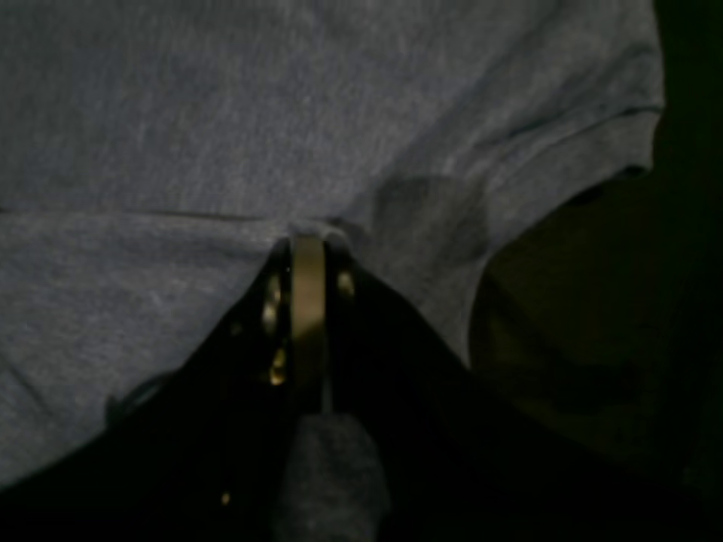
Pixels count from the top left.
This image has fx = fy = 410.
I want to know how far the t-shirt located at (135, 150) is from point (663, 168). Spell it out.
twenty-two centimetres
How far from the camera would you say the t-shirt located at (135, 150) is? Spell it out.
seventeen centimetres
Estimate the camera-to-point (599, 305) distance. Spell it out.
eighteen centimetres
